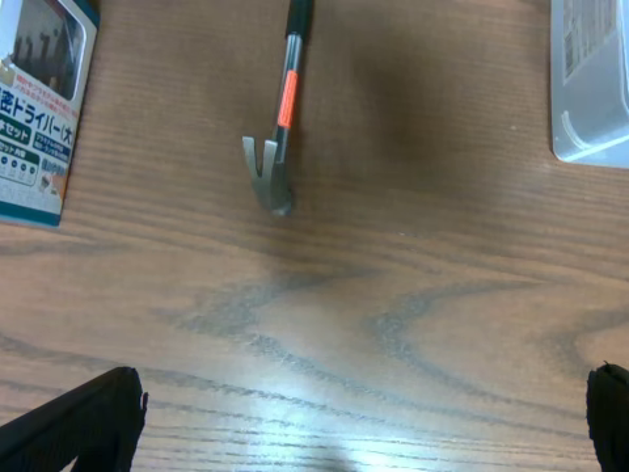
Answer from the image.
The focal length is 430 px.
Estimate the left/right move needed to align the gripper with the long orange-red sticker.
a. right by 4.9 centimeters
b. left by 4.9 centimeters
b. left by 4.9 centimeters
Estimate the left/right move needed to align the gripper with the blue-and-white box seen at (24,38).
a. right by 16.6 centimeters
b. left by 16.6 centimeters
b. left by 16.6 centimeters
find the forward offset of the long orange-red sticker from the fingertips along the gripper's axis
a. 26.1 centimeters
b. 17.6 centimeters
b. 17.6 centimeters
